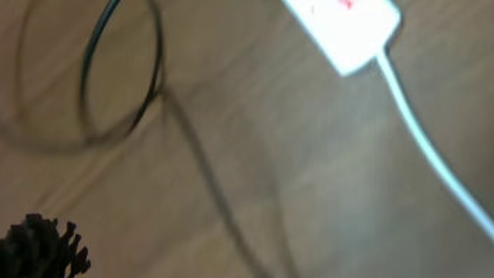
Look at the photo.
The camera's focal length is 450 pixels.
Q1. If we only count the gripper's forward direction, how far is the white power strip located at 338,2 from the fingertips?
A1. roughly 29.1 centimeters

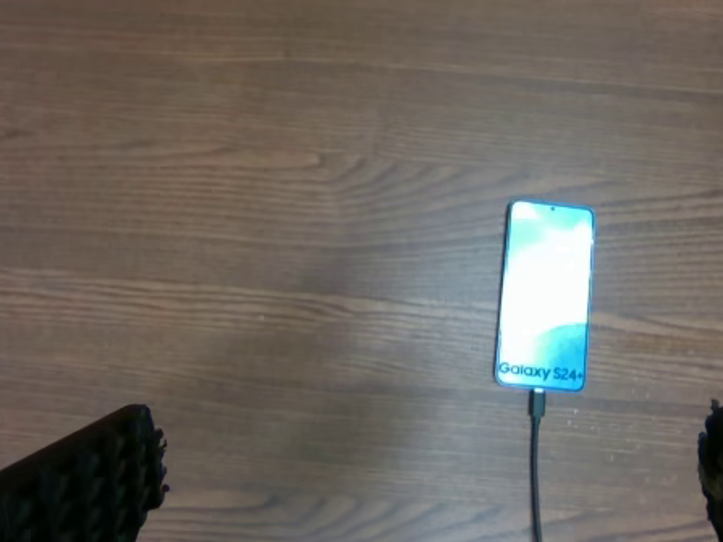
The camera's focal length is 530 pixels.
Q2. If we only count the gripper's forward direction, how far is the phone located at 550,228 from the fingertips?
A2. roughly 34.5 centimeters

